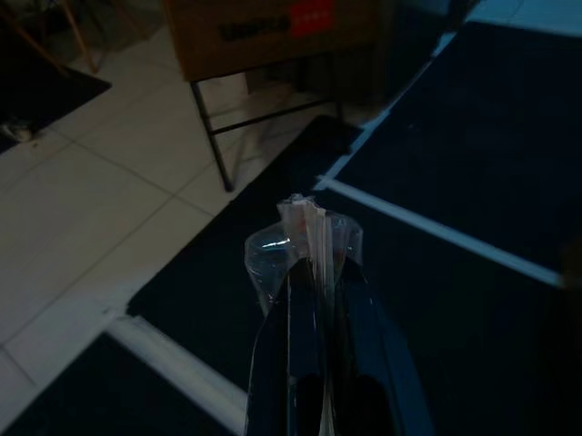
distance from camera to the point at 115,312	902 mm
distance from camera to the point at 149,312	890 mm
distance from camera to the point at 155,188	1162 mm
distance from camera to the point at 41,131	1446 mm
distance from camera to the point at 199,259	971 mm
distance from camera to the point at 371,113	1286 mm
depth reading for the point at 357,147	1182 mm
